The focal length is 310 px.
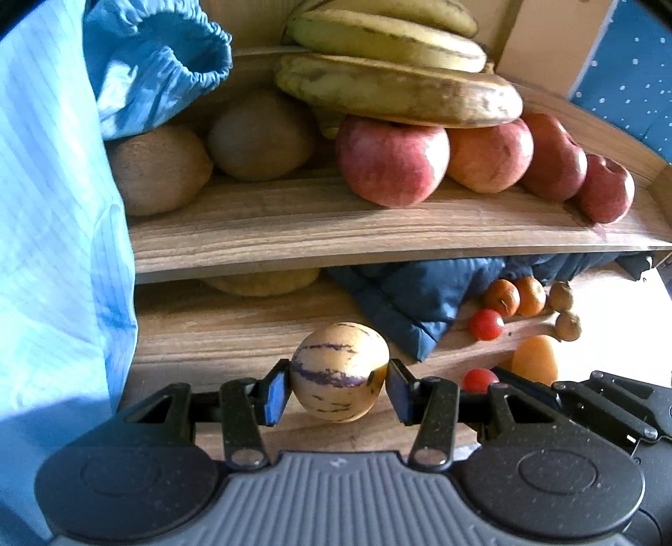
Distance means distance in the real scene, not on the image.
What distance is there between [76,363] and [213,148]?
13.6cm

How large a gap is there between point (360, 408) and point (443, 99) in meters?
0.137

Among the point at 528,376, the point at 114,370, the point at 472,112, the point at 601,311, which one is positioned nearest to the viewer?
the point at 472,112

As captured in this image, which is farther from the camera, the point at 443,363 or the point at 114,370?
the point at 443,363

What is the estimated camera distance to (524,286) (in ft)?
0.712

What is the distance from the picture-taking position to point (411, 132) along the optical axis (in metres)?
0.133

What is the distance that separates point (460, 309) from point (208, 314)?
0.184 metres

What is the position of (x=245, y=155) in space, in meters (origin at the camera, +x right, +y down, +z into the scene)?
(-0.050, -0.071, 0.151)

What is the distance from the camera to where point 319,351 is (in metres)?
0.126

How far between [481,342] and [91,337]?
0.251 metres

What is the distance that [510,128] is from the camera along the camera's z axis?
5.90 inches

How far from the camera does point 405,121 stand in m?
0.125

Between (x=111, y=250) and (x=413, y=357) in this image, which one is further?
(x=413, y=357)

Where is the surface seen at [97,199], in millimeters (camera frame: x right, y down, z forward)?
(-101, -37, 97)

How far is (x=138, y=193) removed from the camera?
13.1 centimetres

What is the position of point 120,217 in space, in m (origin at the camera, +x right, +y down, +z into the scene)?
(-0.102, -0.033, 0.117)

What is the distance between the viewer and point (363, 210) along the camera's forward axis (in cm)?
17.4

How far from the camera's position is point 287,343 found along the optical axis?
0.199 meters

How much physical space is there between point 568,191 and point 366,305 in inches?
7.16

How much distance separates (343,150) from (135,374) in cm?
19.2

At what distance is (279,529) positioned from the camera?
0.130 feet

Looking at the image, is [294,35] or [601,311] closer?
[294,35]

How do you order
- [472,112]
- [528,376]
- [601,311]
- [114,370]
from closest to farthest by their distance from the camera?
1. [472,112]
2. [114,370]
3. [528,376]
4. [601,311]
